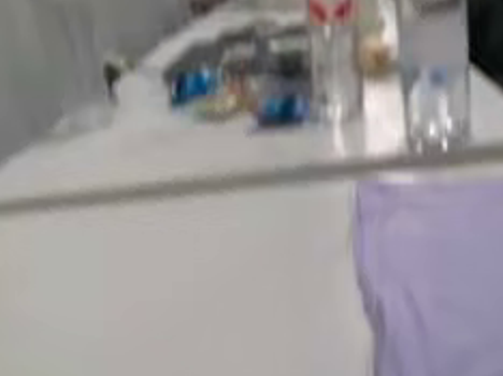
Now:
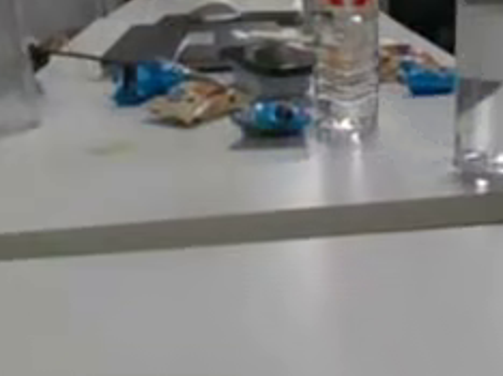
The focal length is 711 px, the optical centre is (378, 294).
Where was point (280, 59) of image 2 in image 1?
[295, 63]
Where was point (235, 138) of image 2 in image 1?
[251, 125]
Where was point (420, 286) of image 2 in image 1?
[345, 209]
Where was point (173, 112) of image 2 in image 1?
[211, 108]
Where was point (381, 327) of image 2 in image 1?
[309, 231]
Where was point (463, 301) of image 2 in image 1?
[369, 216]
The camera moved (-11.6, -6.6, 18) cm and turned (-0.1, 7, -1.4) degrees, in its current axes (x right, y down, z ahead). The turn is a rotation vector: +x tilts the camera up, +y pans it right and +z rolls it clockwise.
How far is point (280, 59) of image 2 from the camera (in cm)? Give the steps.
In image 1: (295, 63)
Lens distortion: small
With the camera's turn undone = (295, 63) rotated by (0.1, -7, 1.4) degrees = (211, 54)
Shift in x = 211 - 280 = -69 px
Pixels from centre = 211 - 378 = -167 px
Depth = (focal length * move right - pixels from centre * move ahead) / shift = (711 * (-11.6) - (-167) * 18) / (-69) = (-8247.6 - (-3006)) / (-69) = -5241.6 / (-69) = 76.0 cm
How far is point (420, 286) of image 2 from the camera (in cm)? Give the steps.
In image 1: (345, 209)
Lens distortion: small
With the camera's turn undone = (345, 209) rotated by (0.1, -7, 1.4) degrees = (259, 205)
Shift in x = 259 - 420 = -161 px
Pixels from centre = 259 - 378 = -119 px
Depth = (focal length * move right - pixels from centre * move ahead) / shift = (711 * (-11.6) - (-119) * 18) / (-161) = (-8247.6 - (-2142)) / (-161) = -6105.6 / (-161) = 37.9 cm
